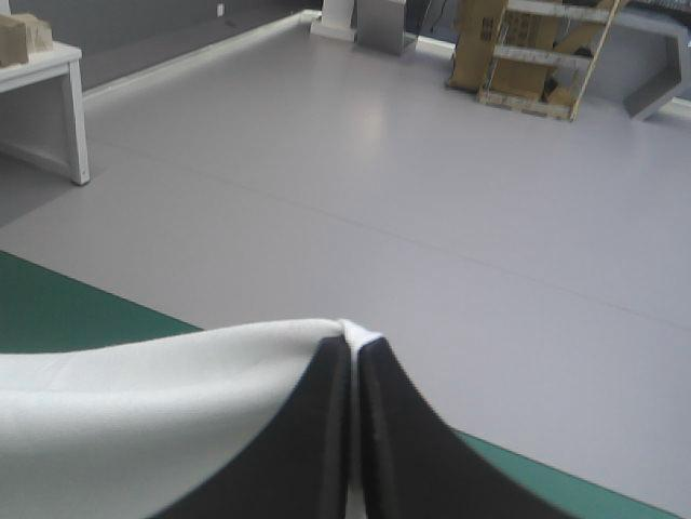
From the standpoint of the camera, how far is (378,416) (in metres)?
0.085

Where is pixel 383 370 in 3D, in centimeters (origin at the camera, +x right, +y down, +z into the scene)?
(0.7, 2.5, 10.0)

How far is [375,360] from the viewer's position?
0.103 metres

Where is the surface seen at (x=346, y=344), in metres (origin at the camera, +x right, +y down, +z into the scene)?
(0.000, 0.023, 0.113)

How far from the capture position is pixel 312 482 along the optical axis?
66mm

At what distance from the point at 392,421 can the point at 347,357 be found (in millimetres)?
25

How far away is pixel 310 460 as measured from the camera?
7.2 cm

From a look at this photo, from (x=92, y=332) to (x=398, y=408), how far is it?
0.698 m

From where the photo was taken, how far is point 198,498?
0.062m

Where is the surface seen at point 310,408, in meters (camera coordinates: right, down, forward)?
(-0.006, 0.028, 0.087)

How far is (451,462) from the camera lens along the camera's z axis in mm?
72

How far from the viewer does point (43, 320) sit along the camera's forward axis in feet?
2.285

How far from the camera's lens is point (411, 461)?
0.236 ft

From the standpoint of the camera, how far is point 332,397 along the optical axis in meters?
0.091

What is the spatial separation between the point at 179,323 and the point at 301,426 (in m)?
0.691
